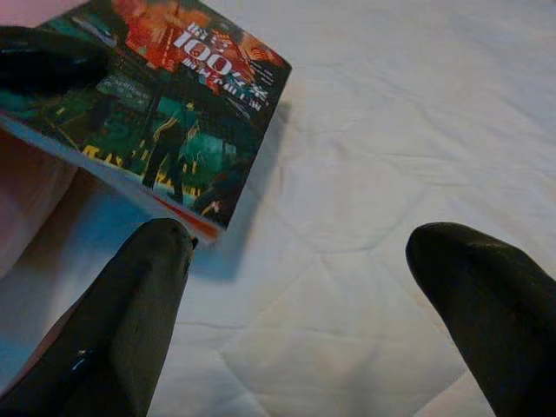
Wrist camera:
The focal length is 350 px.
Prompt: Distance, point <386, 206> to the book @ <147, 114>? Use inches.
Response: 7 inches.

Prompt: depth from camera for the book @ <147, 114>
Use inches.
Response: 8 inches.

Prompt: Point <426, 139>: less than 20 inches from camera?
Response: Yes.

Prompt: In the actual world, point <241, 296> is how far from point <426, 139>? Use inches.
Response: 9 inches.

